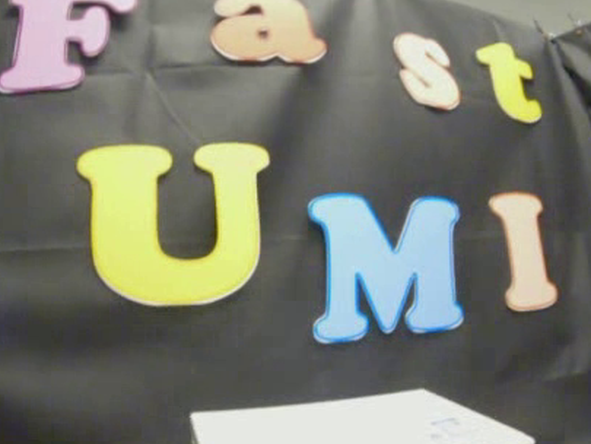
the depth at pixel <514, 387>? 995 mm.
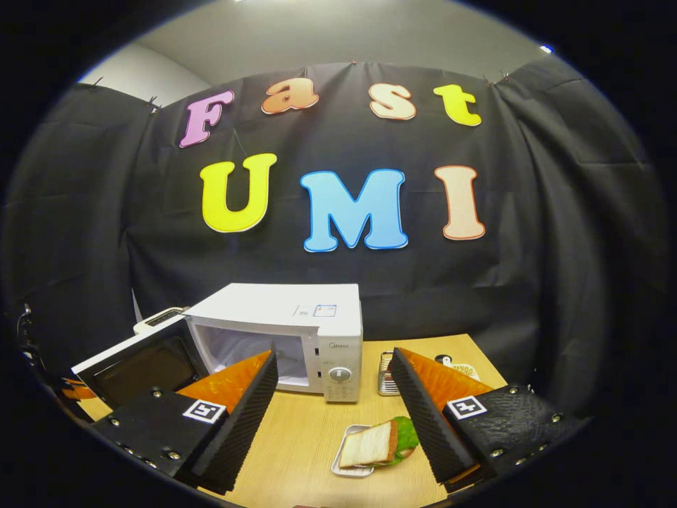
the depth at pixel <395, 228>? 726 mm.
